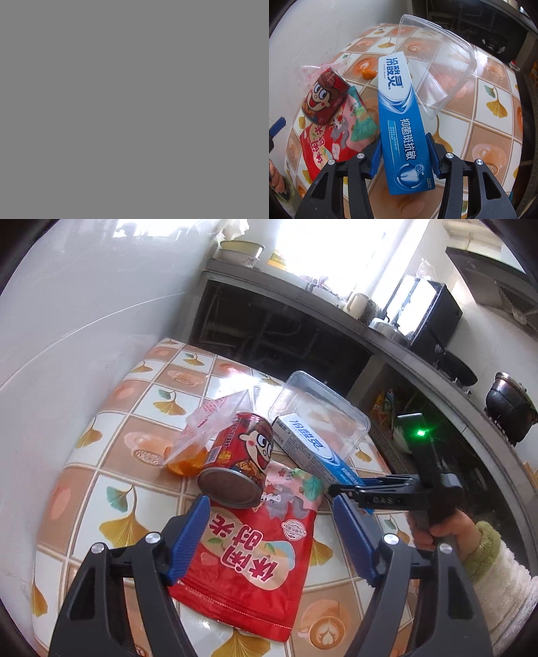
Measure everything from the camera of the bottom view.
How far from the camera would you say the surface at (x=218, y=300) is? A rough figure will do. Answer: 111 cm
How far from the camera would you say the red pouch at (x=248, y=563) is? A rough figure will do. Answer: 17 cm
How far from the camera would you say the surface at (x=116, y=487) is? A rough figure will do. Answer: 16 cm
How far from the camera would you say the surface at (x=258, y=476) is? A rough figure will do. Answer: 19 cm
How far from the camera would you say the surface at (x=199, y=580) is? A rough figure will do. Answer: 14 cm
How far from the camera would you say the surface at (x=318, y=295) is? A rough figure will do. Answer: 118 cm
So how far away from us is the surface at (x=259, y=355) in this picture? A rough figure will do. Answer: 135 cm
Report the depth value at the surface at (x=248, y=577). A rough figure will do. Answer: 16 cm
